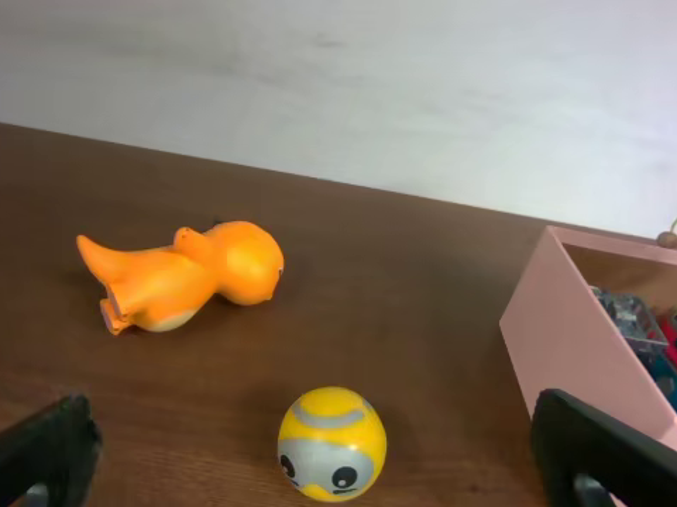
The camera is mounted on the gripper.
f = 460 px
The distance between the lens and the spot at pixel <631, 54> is 0.53 meters.
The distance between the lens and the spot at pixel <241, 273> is 0.34 meters.
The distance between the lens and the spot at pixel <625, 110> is 0.56 meters.
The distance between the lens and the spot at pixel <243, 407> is 0.29 meters.
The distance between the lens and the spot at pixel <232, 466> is 0.25 meters.
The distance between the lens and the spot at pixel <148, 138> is 0.61 meters.
